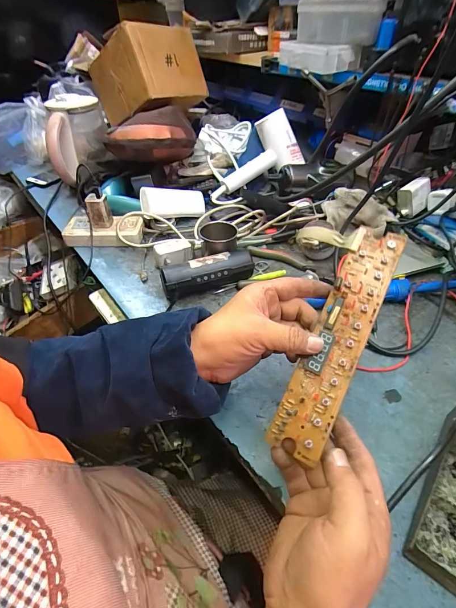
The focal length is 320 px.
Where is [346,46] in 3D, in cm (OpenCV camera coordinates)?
(20.9, -45.4, 56.1)

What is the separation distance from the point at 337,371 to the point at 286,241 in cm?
39.5

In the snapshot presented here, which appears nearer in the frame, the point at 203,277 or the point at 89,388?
the point at 89,388

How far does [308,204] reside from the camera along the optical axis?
2.243 feet

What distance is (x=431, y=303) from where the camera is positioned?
1.695 ft

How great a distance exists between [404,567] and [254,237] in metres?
0.52

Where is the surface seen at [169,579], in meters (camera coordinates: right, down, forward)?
(-0.050, 0.237, 0.277)

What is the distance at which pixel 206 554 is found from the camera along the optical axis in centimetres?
34.8

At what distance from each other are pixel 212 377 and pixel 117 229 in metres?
0.42

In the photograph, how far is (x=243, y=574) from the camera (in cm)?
42.2

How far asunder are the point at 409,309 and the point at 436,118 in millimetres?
508

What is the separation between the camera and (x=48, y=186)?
876 millimetres

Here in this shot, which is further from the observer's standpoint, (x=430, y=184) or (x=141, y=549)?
(x=430, y=184)

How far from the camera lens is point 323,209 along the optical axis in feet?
2.06

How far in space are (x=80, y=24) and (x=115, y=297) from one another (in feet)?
4.57

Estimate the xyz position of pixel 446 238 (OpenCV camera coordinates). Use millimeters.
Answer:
(376, -113, 548)

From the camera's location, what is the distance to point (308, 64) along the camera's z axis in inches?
23.49

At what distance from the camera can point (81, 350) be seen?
0.33 metres

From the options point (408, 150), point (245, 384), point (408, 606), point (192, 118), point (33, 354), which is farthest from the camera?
point (192, 118)

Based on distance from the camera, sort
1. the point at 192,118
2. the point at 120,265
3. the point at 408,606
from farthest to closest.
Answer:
the point at 192,118 → the point at 120,265 → the point at 408,606

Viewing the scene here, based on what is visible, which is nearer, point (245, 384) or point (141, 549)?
point (141, 549)

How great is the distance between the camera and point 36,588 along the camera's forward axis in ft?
0.58
